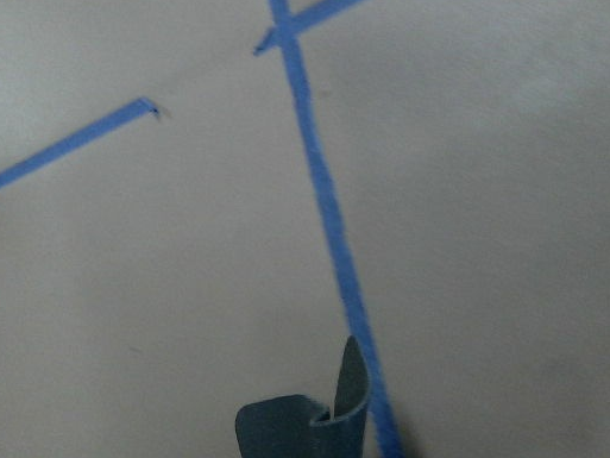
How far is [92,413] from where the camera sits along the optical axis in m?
0.308

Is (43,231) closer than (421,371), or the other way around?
(421,371)

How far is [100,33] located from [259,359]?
214mm

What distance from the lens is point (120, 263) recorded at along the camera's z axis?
1.004ft

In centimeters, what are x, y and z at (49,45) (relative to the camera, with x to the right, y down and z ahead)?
(-16.1, -11.5, 34.5)

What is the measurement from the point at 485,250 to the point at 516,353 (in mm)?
42

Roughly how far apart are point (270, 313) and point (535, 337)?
0.117 metres

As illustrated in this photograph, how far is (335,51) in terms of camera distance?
0.260 meters

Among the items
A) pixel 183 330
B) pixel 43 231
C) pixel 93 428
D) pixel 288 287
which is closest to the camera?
pixel 288 287

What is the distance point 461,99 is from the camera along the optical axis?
234mm

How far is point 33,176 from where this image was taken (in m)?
0.342

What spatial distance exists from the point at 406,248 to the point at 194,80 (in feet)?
0.477

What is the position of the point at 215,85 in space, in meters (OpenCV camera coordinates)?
(-0.046, -0.075, 0.288)

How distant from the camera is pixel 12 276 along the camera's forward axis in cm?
34.5

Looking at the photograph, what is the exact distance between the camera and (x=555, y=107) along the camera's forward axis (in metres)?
0.218

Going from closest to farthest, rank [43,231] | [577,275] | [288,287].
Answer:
[577,275] → [288,287] → [43,231]

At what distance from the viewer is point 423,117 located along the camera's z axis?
0.788 feet

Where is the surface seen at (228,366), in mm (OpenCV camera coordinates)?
(-38, 69, 271)

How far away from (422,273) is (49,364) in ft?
0.760

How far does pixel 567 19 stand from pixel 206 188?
0.179m

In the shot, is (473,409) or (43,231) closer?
(473,409)

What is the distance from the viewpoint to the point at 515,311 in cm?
21.8

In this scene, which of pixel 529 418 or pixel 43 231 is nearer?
pixel 529 418
